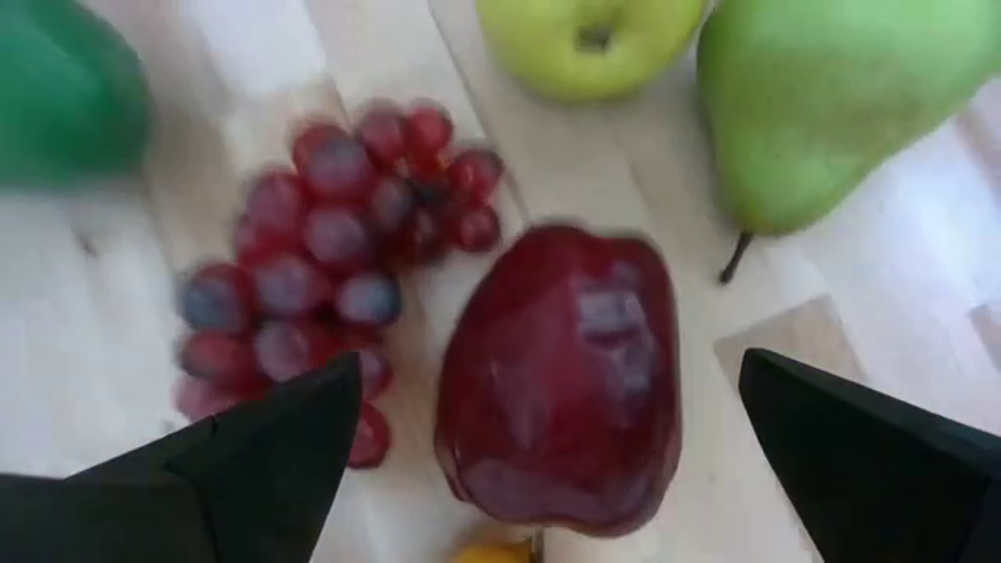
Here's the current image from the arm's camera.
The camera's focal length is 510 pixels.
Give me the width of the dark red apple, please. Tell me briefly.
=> I'd estimate 5.7 cm.
